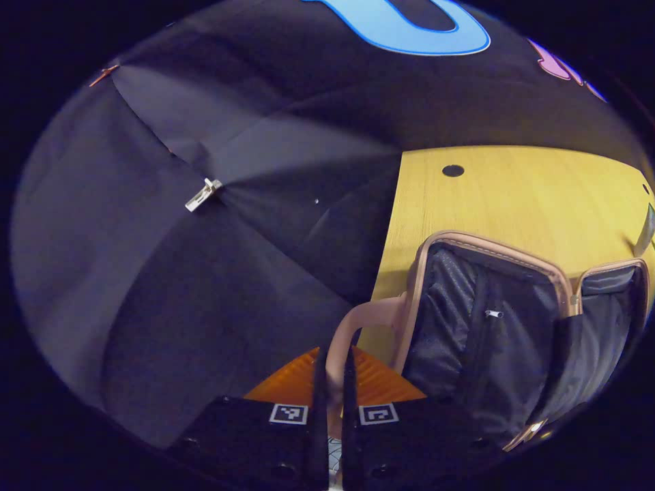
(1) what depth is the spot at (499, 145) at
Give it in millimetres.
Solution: 408 mm
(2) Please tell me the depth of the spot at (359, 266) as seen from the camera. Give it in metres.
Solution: 0.640 m
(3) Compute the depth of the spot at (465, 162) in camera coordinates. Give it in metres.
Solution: 0.450 m
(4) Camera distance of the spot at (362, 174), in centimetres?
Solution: 59.3 cm
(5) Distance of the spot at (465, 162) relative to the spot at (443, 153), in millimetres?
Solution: 86 mm
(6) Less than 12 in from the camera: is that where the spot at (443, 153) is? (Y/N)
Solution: N
